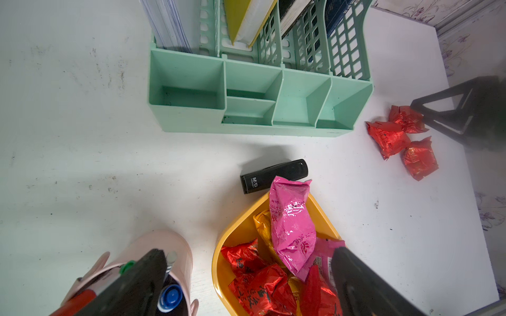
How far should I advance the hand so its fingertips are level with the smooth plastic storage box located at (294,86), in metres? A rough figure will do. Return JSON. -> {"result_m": 0.24}
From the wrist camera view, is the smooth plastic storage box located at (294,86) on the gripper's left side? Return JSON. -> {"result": false}
